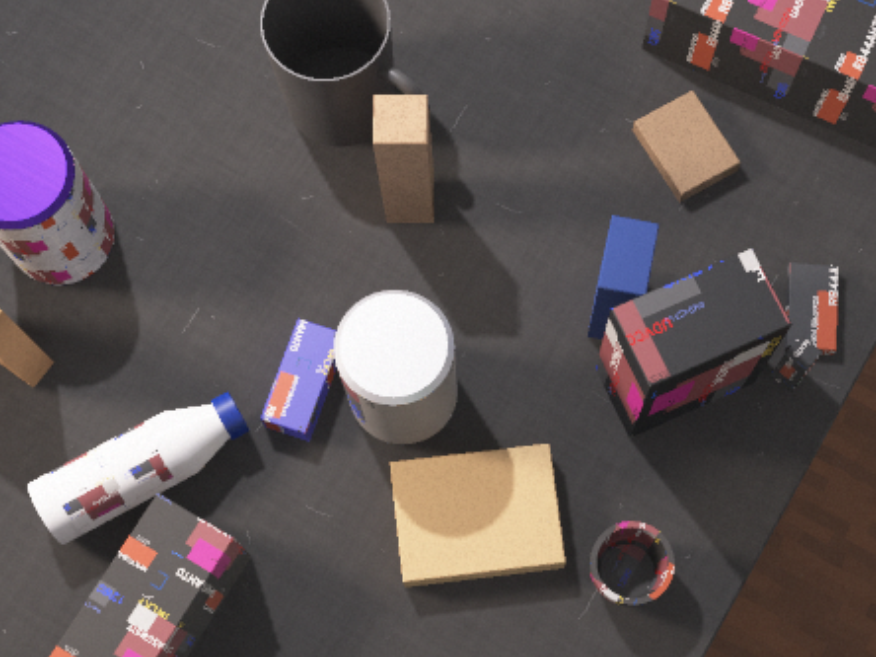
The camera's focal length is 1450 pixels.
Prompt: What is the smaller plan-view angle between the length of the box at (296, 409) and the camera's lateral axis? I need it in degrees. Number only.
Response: 71

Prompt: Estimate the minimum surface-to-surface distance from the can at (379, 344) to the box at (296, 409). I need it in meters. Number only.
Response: 0.013

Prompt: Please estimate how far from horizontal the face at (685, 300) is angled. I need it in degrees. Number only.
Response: 0

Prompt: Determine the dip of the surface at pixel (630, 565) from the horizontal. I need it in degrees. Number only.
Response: 0

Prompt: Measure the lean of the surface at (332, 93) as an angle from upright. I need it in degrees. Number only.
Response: 1

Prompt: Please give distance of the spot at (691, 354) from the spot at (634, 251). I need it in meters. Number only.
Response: 0.086

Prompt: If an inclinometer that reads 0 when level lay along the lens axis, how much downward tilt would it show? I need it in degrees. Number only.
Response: 72

